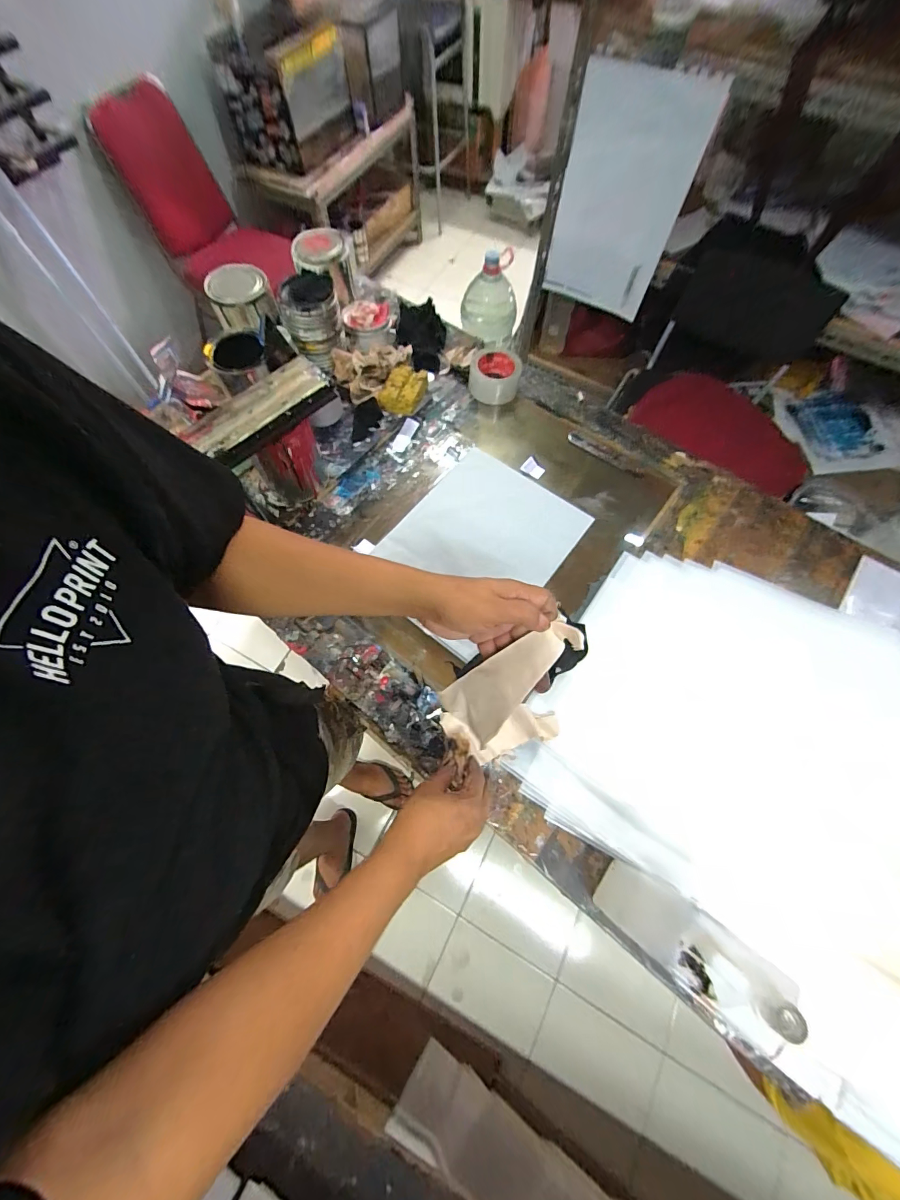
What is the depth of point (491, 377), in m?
0.805
